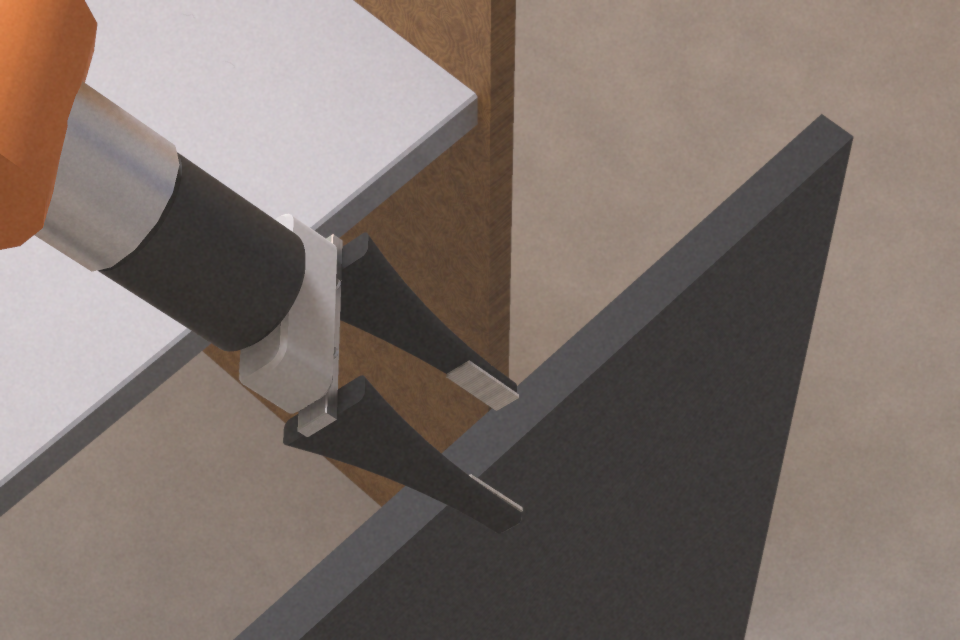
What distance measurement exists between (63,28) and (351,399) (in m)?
0.171

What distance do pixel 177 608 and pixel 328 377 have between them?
3.466 feet

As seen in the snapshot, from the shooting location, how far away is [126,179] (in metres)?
0.806

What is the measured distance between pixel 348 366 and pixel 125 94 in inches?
18.42

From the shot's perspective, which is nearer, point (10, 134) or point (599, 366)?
point (10, 134)

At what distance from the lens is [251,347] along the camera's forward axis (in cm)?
86.1

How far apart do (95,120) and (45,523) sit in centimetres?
116.5

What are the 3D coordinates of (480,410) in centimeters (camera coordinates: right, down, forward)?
(0.0, 6.3, 164.7)

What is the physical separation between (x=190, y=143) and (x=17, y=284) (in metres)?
0.130

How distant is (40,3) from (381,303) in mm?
200

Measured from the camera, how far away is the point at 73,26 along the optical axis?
79.6 centimetres

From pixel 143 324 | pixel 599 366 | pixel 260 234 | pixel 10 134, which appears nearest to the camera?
pixel 10 134

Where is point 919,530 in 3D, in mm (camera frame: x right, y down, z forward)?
(356, 170, 1916)

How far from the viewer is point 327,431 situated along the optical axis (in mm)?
869

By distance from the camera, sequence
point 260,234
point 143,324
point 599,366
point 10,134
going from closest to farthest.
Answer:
point 10,134 → point 260,234 → point 599,366 → point 143,324

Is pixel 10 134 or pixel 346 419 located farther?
pixel 346 419

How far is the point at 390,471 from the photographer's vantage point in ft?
2.931

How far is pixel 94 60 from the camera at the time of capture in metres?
1.368

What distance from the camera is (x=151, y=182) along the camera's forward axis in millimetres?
811

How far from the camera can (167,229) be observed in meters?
0.819

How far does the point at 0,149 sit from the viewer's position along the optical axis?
754 millimetres

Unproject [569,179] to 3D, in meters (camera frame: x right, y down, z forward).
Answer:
(0.080, -0.125, 2.108)

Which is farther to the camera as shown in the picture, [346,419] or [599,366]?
[599,366]
